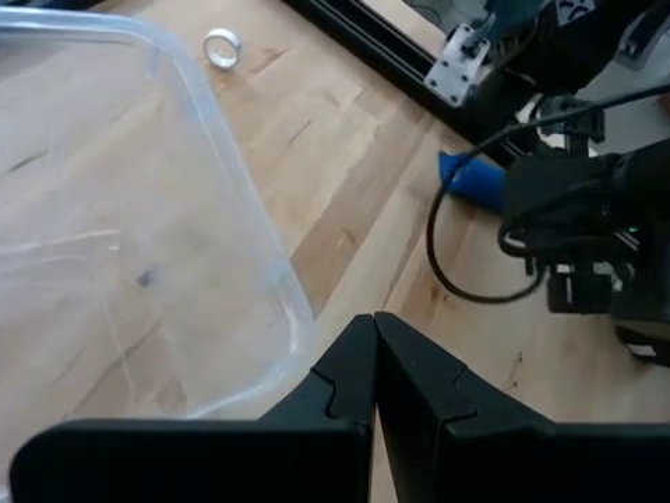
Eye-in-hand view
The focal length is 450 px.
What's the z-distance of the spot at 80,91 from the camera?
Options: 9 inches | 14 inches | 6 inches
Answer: 14 inches
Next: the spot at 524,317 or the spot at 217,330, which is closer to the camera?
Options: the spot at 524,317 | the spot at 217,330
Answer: the spot at 217,330
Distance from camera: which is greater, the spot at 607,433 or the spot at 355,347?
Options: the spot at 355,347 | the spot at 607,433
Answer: the spot at 355,347
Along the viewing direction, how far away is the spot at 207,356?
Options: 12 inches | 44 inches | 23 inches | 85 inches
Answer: 12 inches
